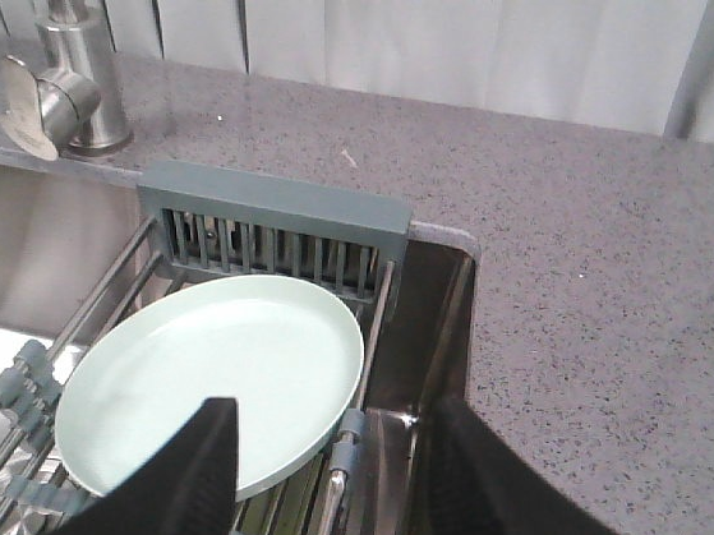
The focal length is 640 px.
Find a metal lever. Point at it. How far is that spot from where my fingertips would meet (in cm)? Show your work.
Where the fingertips would meet: at (335, 440), depth ≈ 12.0 cm
Metal lever: at (51, 102), depth ≈ 41.0 cm
Ahead = object depth - fingertip depth = 41.0 - 12.0 = 29.0 cm
Right of the fingertips ≈ -18.0 cm
Down from the fingertips ≈ -14.3 cm
Distance = √(ahead² + right² + down²) = √(29.0² + (-18.0)² + (-14.3)²) = 37.0 cm
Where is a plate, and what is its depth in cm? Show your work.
Position in the image: (272, 344)
Edge pixels: (68, 381), (353, 391)
Size in pixels = √((353 - 68)² + (391 - 381)²) = 285 px
Real size ≈ 17.0 cm
Distance from the camera = focal length · real size / size in pixels = 640 · 17.0 / 285 = 38.2 cm
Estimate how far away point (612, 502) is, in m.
0.284
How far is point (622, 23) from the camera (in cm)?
48.6
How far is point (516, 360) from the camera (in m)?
0.345
